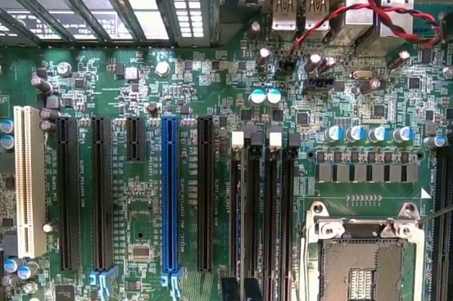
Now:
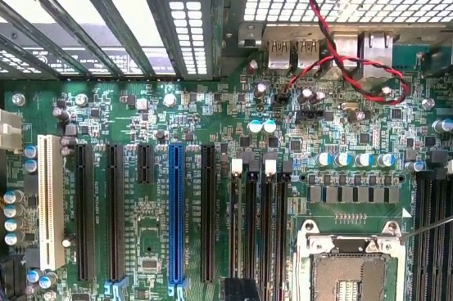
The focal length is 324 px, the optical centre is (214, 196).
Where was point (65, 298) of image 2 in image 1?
[48, 291]
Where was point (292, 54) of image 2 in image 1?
[298, 17]
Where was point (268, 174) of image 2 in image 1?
[272, 149]
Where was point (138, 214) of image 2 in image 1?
[127, 196]
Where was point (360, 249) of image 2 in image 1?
[375, 233]
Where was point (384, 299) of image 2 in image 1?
[401, 290]
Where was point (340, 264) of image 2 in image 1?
[352, 250]
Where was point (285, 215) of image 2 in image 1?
[291, 196]
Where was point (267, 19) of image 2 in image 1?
out of view
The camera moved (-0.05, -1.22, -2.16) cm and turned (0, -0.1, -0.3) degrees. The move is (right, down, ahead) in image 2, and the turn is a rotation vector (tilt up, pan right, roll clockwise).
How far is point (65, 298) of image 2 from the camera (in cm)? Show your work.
In image 1: (48, 291)
Lens distortion: small
Without the rotation = (48, 291) rotated by (0, 0.1, 0.3) degrees = (48, 290)
Shift in x = 48 − 65 = -17 px
Pixels from centre = 48 − 214 = -166 px
Depth = (focal length × move right − pixels from centre × move ahead) / shift = (324 × (-0.05) − (-166) × (-2.16)) / (-17) = (-16.2 − 358.56) / (-17) = -374.76 / (-17) = 22.0 cm
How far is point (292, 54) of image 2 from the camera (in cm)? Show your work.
In image 1: (298, 17)
Lens distortion: small
Without the rotation = (298, 17) rotated by (0, 0.1, 0.3) degrees = (300, 17)
Shift in y = 17 − 54 = -37 px
Pixels from centre = 17 − 196 = -179 px
Depth = (focal length × move down − pixels from centre × move ahead) / shift = (324 × (-1.22) − (-179) × (-2.16)) / (-37) = (-395.28 − 386.64) / (-37) = -781.92 / (-37) = 21.1 cm
